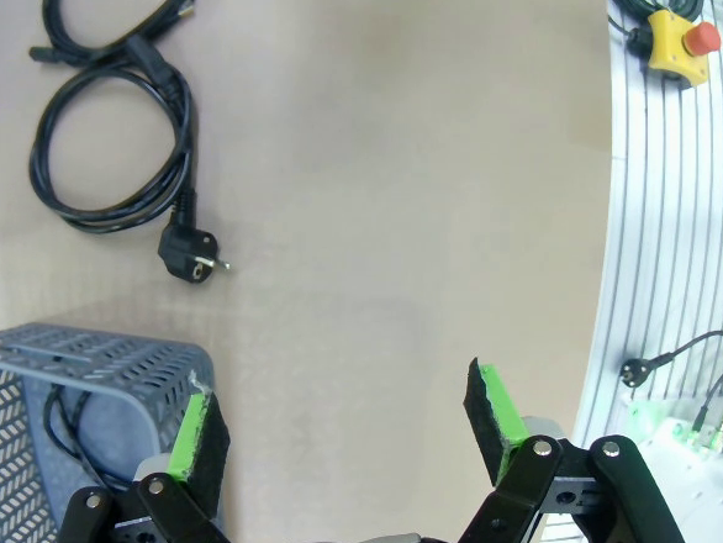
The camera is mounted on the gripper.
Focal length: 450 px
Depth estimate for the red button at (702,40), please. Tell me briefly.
Around 34.2 cm.
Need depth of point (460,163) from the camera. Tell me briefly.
31.3 cm.
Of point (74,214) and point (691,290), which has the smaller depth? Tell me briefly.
I'd say point (74,214).
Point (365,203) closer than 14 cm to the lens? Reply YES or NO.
NO
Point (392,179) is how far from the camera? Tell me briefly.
31.4 cm, roughly.
